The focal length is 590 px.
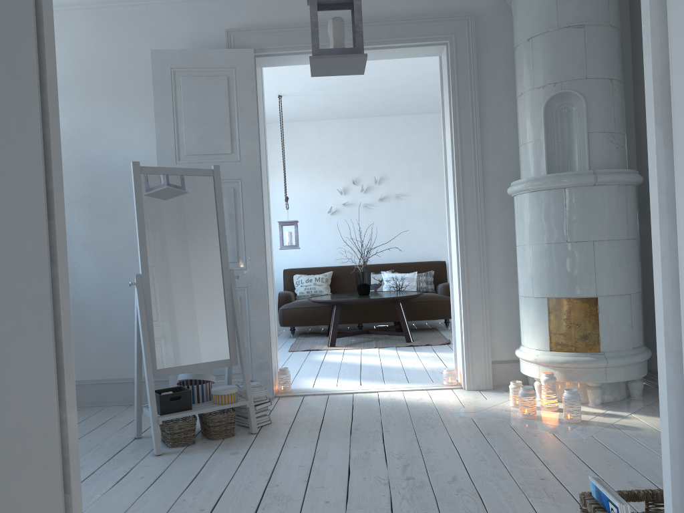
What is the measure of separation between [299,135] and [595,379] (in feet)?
18.4

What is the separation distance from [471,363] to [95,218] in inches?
108

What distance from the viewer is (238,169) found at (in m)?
3.92

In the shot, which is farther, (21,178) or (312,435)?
(312,435)

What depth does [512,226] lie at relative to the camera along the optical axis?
3.98 m

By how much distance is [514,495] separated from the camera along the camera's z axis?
222 cm

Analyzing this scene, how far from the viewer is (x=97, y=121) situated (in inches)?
160

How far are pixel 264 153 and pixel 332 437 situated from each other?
209 cm

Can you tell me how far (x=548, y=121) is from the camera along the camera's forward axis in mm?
3516

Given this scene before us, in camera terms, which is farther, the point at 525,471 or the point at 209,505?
the point at 525,471

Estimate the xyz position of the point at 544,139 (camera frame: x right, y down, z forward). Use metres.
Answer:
(1.19, -0.75, 3.48)

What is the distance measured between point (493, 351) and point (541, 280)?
2.36 ft

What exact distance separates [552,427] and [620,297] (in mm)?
876

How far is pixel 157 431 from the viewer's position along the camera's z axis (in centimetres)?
294

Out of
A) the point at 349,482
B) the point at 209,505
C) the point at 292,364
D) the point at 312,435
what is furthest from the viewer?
the point at 292,364

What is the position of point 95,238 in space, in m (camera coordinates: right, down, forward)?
(-1.70, -0.20, 4.08)

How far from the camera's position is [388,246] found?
26.2 feet

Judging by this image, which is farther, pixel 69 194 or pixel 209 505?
pixel 69 194

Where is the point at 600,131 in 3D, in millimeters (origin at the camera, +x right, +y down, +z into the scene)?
(1477, -779, 3388)

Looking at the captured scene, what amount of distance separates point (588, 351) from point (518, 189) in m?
1.02

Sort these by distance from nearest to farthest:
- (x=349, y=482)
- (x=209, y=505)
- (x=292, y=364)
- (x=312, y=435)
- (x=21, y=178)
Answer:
(x=21, y=178)
(x=209, y=505)
(x=349, y=482)
(x=312, y=435)
(x=292, y=364)

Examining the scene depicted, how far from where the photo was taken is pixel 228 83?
3.92 metres

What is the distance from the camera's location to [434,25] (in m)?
3.93
